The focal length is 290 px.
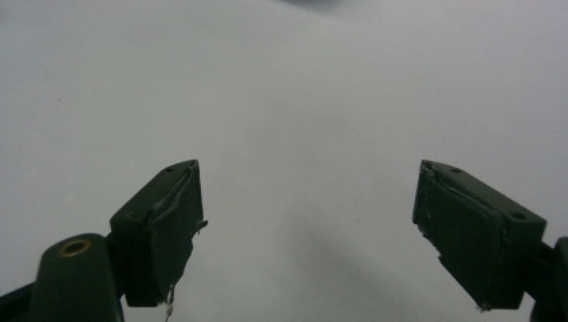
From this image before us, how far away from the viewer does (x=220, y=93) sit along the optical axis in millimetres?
201

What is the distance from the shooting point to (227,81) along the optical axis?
207mm

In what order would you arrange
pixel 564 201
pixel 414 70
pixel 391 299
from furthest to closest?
pixel 414 70 > pixel 564 201 > pixel 391 299

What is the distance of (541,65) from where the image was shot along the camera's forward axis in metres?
0.22

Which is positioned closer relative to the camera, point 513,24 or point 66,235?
point 66,235

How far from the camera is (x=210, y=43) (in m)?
0.23

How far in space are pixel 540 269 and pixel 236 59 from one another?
0.21 m

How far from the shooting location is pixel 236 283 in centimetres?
13.4

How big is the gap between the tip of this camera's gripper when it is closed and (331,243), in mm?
49

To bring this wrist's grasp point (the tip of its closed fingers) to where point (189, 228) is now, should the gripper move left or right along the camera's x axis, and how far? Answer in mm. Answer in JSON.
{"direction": "left", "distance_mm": 36}

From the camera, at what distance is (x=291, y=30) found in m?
0.24

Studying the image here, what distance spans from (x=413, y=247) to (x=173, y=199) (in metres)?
0.12

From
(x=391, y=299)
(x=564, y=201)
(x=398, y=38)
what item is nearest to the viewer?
(x=391, y=299)

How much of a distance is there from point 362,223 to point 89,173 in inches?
6.09

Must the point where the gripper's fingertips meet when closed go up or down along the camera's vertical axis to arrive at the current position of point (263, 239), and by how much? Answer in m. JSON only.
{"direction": "down", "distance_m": 0.033}

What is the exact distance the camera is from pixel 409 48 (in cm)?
22.9

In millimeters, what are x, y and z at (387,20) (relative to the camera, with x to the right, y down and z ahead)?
(90, -120, 249)

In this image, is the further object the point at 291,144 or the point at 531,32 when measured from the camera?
the point at 531,32

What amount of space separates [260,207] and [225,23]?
17.1cm

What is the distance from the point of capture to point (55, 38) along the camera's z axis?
234mm

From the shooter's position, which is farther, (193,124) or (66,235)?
(193,124)

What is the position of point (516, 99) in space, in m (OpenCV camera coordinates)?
(0.160, -0.042, 0.198)

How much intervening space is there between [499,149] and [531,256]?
137 mm

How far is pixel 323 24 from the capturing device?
0.805ft

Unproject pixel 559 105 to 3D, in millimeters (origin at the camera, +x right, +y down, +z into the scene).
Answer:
(185, -37, 195)

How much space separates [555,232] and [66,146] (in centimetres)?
27.4

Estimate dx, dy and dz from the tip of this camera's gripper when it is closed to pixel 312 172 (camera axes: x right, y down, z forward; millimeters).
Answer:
(8, 0, 54)
